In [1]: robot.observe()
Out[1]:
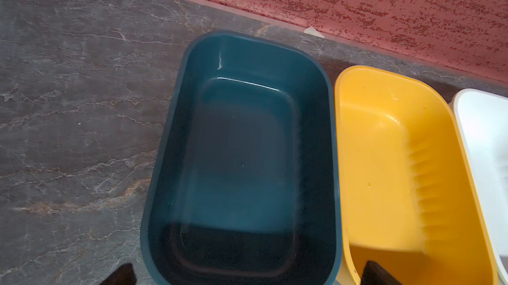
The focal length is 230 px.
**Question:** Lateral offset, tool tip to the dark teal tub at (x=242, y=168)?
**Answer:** Left: 4 mm.

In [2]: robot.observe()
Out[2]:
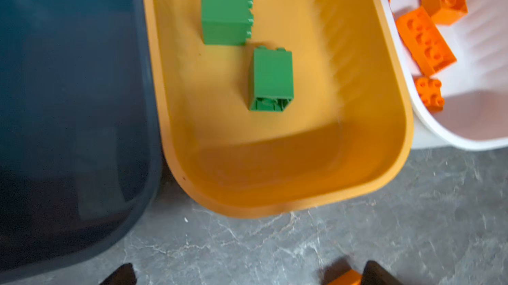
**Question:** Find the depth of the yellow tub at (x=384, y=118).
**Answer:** 171 mm.

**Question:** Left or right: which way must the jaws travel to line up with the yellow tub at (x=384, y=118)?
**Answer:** Right.

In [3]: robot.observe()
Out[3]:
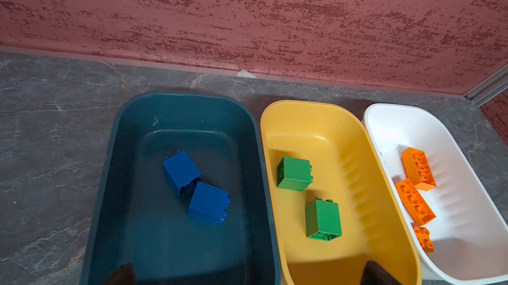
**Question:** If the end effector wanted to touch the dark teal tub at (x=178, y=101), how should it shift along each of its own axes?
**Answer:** Left: 86 mm, up: 1 mm, forward: 227 mm.

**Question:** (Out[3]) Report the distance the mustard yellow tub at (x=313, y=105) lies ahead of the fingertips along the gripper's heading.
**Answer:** 267 mm.

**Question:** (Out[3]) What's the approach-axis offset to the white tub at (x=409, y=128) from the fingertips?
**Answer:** 321 mm.

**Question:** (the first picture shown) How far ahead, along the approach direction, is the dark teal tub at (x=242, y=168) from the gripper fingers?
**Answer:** 168 mm.

